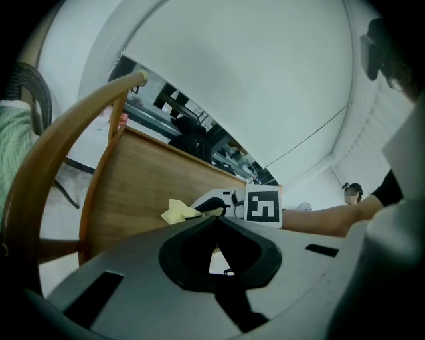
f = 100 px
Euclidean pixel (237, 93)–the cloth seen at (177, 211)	679 mm
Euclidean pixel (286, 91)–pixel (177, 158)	873 mm
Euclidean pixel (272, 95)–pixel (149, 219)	904 mm
